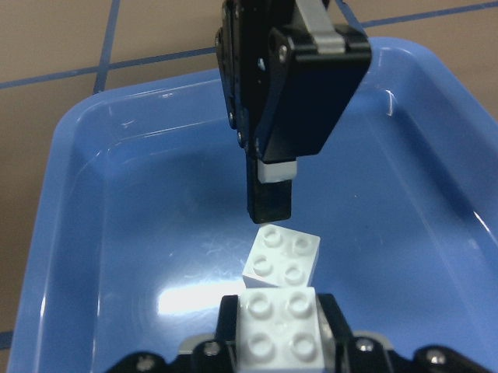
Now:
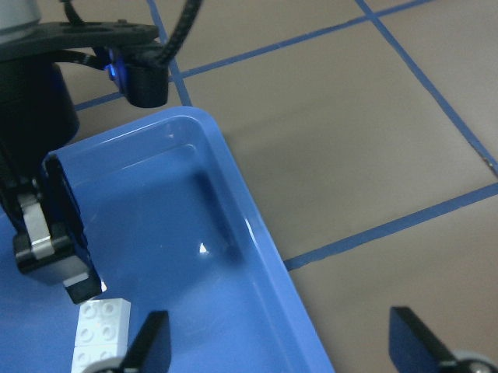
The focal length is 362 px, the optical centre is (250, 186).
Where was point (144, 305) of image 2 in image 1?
[334, 258]
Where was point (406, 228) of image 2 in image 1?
out of view
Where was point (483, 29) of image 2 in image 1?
out of view
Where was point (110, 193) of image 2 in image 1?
hidden
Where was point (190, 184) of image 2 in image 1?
[388, 129]
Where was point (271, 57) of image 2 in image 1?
[476, 19]
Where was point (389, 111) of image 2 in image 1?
out of view
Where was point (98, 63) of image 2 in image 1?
moved
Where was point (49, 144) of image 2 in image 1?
moved
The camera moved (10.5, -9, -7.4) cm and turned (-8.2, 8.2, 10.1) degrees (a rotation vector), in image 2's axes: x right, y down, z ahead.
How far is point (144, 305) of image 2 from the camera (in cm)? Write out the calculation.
Match in image 1: (334, 258)
Lens distortion: small
With the camera's turn undone = (334, 258) rotated by (8.2, -8.2, -10.1) degrees = (286, 194)
Parallax in x = 286 − 144 = 142 px
Pixels from centre = 286 − 250 = 36 px
Depth = (focal length × move right − pixels from centre × move ahead) / parallax = (362 × 10.5 − 36 × (-7.4)) / 142 = (3801 − (-266.4)) / 142 = 4067.4 / 142 = 28.6 cm
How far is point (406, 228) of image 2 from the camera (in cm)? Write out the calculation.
Match in image 1: out of view, so can't triangulate
Depth by eye ≈ 30.0 cm
